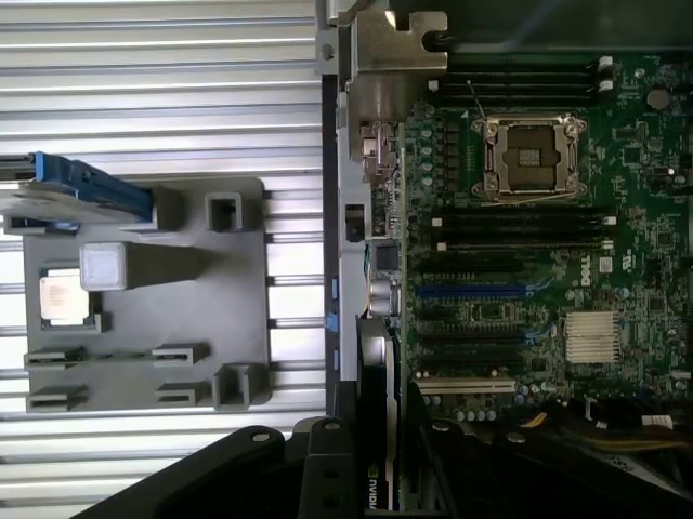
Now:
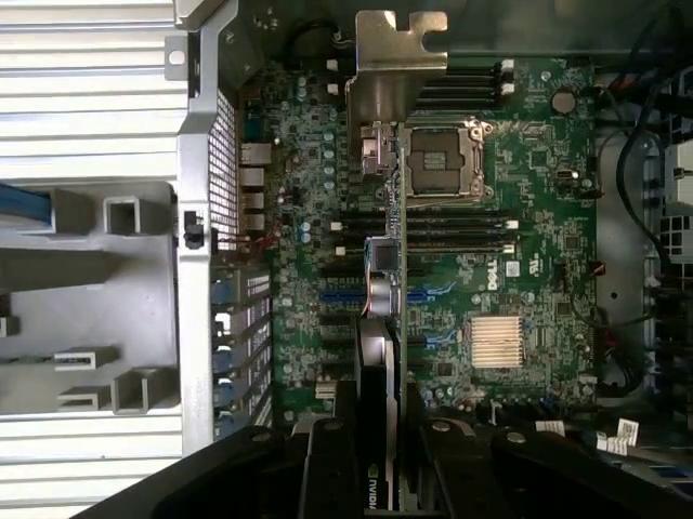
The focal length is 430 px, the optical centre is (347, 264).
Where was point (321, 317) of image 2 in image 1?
[417, 313]
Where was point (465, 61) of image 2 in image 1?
[561, 58]
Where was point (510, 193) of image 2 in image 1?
[603, 189]
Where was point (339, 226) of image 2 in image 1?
[440, 222]
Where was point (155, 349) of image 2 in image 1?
[246, 346]
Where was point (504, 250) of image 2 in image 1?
[601, 246]
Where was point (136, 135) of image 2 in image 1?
[227, 132]
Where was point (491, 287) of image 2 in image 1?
[584, 282]
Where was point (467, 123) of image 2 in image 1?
[561, 120]
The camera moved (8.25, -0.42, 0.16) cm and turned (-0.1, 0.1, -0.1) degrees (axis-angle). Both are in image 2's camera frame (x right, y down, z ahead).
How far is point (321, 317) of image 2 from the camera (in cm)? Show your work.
In image 1: (417, 313)
Lens distortion: small
With the camera's turn undone = (417, 313) rotated by (0.1, -0.1, 0.1) degrees = (416, 312)
Shift in x = 416 − 321 = 95 px
Pixels from centre = 416 − 347 = 69 px
Depth = (focal length × move right − pixels from centre × move ahead) / shift = (430 × 8.25 − 69 × 0.16) / 95 = (3547.5 − 11.04) / 95 = 3536.46 / 95 = 37.2 cm
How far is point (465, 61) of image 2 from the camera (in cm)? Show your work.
In image 1: (561, 58)
Lens distortion: small
With the camera's turn undone = (561, 58) rotated by (0.1, -0.1, 0.1) degrees = (561, 58)
Shift in x = 561 − 465 = 96 px
Pixels from centre = 561 − 347 = 214 px
Depth = (focal length × move right − pixels from centre × move ahead) / shift = (430 × 8.25 − 214 × 0.16) / 96 = (3547.5 − 34.24) / 96 = 3513.26 / 96 = 36.6 cm
